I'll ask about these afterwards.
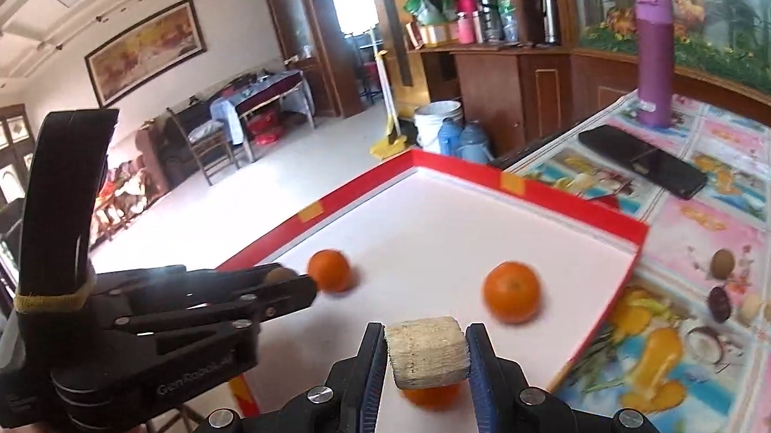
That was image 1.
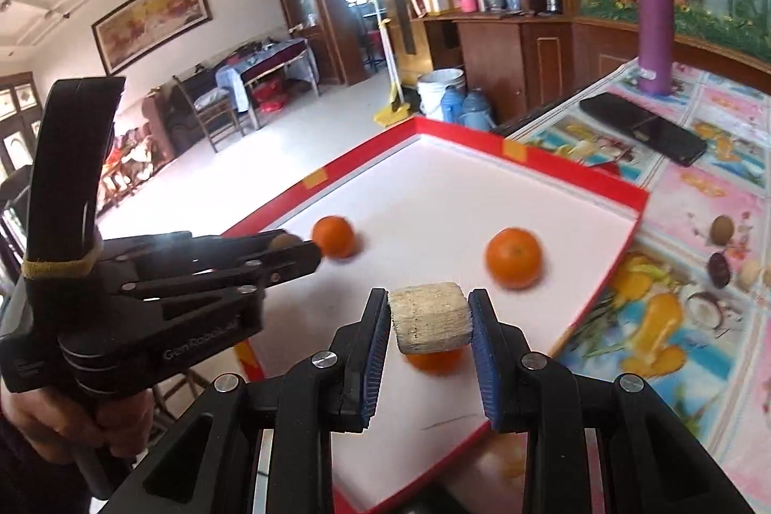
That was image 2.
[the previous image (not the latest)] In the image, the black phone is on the right.
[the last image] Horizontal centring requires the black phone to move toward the left.
